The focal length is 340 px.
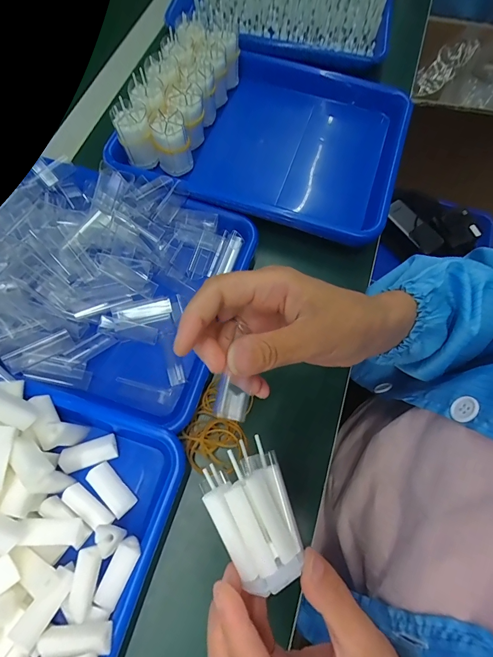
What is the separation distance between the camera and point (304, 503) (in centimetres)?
29.5

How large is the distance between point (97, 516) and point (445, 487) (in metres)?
0.264

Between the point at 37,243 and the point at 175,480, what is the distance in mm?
257

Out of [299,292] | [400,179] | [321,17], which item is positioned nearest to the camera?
[299,292]

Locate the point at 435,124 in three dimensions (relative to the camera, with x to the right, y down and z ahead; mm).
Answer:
(417, -450, 755)

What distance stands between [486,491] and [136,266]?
334 millimetres

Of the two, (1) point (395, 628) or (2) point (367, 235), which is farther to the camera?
(2) point (367, 235)

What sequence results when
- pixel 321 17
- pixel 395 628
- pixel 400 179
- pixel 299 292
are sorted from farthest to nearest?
1. pixel 400 179
2. pixel 321 17
3. pixel 395 628
4. pixel 299 292

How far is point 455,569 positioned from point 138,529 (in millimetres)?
226

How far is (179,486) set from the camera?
282 mm

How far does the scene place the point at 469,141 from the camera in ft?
2.632

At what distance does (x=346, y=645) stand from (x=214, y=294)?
0.194 meters

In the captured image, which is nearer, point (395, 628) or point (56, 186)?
point (395, 628)

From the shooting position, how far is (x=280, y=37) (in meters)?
0.519

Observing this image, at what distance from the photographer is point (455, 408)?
25.3 centimetres

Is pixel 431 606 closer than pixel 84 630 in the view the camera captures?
Yes

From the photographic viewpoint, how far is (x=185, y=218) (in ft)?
1.244

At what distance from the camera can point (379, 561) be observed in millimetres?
296

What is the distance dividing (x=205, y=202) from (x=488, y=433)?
0.335m

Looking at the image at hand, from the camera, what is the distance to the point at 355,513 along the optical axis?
33.3 centimetres

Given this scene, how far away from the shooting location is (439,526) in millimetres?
230

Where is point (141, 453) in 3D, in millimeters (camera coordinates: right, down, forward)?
(-94, 113, 309)

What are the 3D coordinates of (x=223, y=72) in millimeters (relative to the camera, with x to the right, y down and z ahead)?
(-29, -318, 425)
